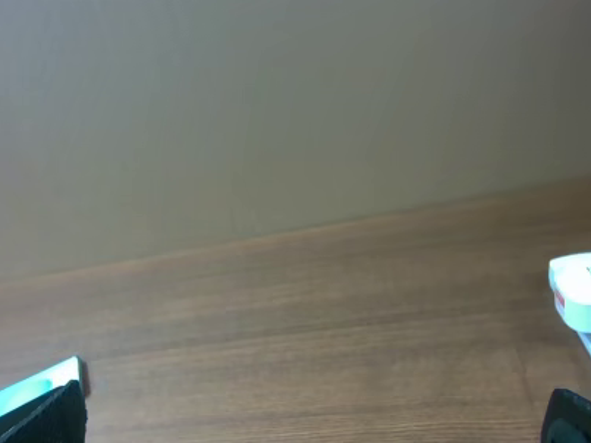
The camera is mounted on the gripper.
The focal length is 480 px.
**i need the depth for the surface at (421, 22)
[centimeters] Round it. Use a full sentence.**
Relative to the camera, the surface at (421, 22) sits at a depth of 52 centimeters.

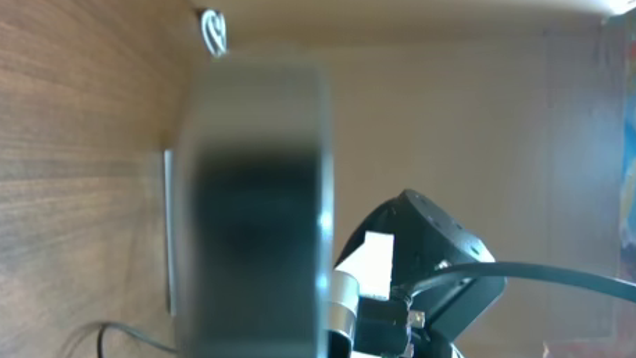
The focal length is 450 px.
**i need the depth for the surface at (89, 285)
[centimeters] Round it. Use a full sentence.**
Relative to the camera, the surface at (89, 285) sits at a depth of 33 centimeters.

